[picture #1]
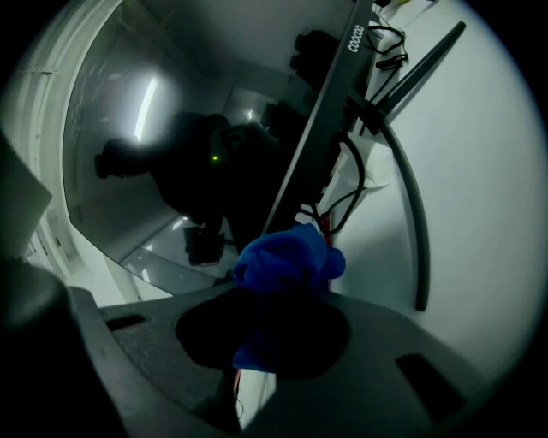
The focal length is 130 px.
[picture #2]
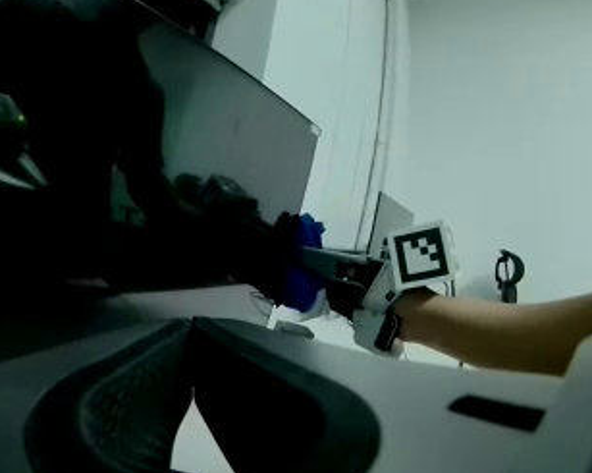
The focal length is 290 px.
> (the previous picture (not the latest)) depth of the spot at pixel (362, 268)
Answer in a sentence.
I'd estimate 4.9 inches.
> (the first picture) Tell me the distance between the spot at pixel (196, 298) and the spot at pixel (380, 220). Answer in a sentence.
The distance is about 7.2 inches.
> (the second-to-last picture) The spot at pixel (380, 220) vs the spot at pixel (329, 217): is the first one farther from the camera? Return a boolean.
false
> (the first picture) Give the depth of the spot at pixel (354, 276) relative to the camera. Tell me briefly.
5.1 inches, roughly.
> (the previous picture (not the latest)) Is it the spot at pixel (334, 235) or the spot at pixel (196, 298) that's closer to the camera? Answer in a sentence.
It's the spot at pixel (196, 298).
